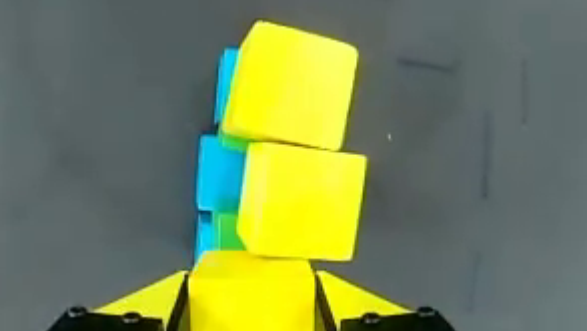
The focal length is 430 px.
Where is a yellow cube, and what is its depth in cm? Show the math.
Location: (291, 79)
Endpoints: (234, 76), (349, 102)
Apparent span = sqrt((349 - 234)^2 + (102 - 76)^2) = 118 px
Real span: about 3.2 cm
Distance = focal length * real span / apparent span = 430 * 3.2 / 118 = 11.7 cm
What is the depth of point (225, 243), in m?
0.155
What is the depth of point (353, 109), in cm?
20.9
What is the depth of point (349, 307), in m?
0.088
